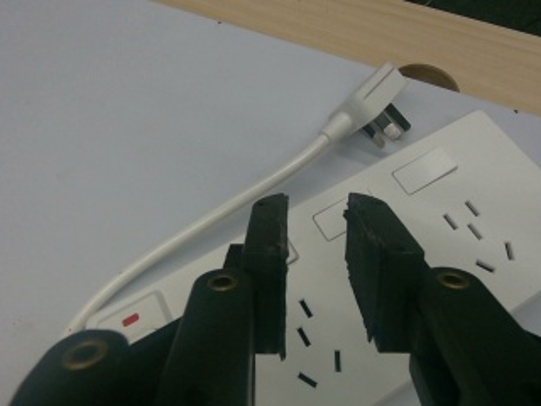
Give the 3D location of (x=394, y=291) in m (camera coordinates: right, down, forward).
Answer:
(0.026, 0.019, 0.076)

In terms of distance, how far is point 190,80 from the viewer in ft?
0.771

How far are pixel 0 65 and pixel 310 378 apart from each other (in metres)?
0.275

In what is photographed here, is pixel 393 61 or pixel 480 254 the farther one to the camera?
pixel 393 61

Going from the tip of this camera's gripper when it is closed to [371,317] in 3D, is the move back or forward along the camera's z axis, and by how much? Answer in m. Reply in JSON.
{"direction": "back", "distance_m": 0.031}

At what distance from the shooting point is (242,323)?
63mm

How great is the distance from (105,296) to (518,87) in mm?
281

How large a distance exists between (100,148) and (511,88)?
10.47 inches

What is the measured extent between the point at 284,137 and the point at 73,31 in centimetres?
17.4

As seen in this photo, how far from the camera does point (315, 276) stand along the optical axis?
0.152 m

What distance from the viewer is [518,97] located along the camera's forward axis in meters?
0.236

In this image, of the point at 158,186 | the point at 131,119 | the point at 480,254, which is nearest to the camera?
the point at 480,254

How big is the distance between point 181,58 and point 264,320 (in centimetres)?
21.3

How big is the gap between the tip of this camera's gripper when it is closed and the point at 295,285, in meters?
0.047

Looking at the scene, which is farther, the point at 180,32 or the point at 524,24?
the point at 524,24

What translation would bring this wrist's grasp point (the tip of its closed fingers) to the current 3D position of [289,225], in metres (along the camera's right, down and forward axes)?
(-0.005, 0.002, 0.050)

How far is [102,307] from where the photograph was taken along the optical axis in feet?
0.582

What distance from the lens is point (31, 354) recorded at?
17.2 cm

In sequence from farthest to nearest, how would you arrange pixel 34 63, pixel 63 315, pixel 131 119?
pixel 34 63
pixel 131 119
pixel 63 315

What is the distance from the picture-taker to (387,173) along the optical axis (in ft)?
0.555

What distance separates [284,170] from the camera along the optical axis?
0.583 ft

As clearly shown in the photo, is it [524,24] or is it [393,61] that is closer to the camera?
[393,61]

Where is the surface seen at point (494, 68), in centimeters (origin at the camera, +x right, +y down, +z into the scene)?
(15.5, -9.3, 24.7)

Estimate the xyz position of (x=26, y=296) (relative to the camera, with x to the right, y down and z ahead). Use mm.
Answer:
(-120, 46, 184)

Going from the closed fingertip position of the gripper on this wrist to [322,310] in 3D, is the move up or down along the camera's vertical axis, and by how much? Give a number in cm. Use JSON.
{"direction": "down", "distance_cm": 3.5}

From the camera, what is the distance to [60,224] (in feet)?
0.653

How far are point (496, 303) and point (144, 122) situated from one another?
208 mm
